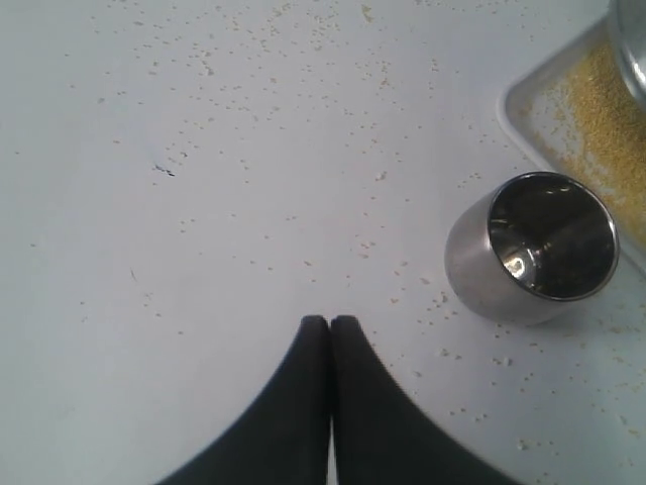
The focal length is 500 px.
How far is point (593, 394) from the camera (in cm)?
30.1
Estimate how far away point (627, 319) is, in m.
0.320
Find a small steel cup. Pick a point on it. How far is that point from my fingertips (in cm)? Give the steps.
Where the fingertips would meet: at (328, 352), depth ≈ 12.0 cm
Small steel cup: at (532, 250), depth ≈ 31.2 cm
Forward = object depth - fingertip depth = 31.2 - 12.0 = 19.2 cm
Right of the fingertips ≈ 13.0 cm
Down from the fingertips ≈ -1.3 cm
Straight-line distance = √(forward² + right² + down²) = √(19.2² + 13.0² + (-1.3)²) = 23.2 cm
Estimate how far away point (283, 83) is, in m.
0.365
